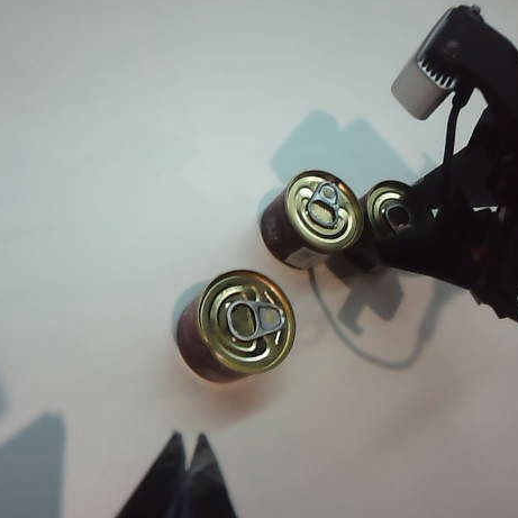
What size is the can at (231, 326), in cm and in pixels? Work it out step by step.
Physical size ≈ 6.2 cm
Edge pixels: (178, 344), (291, 306)
Size in the image = sqrt((291 - 178)^2 + (344 - 306)^2) = 119 px
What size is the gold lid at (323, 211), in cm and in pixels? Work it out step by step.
Physical size ≈ 5.2 cm
Edge pixels: (292, 180), (354, 242)
Size in the image = sqrt((354 - 292)^2 + (242 - 180)^2) = 88 px
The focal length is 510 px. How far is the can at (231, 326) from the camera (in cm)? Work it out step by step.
Depth = focal length * physical size / size in the image = 510 * 6.2 / 119 = 26.6 cm
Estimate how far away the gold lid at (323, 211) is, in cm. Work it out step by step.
Depth = focal length * physical size / size in the image = 510 * 5.2 / 88 = 30.1 cm
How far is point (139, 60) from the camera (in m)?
0.339
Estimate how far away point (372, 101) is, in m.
0.419
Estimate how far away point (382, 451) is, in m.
0.300
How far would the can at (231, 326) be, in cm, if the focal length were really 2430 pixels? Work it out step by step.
Depth = focal length * physical size / size in the image = 2430 * 6.2 / 119 = 126.6 cm
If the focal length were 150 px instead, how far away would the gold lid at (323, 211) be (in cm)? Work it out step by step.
Depth = focal length * physical size / size in the image = 150 * 5.2 / 88 = 8.9 cm
